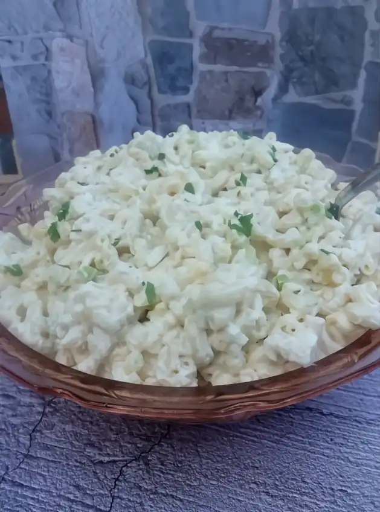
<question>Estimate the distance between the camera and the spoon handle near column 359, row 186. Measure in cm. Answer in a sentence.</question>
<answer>Looking through the camera, the spoon handle near column 359, row 186 is about 56.1 centimetres away.</answer>
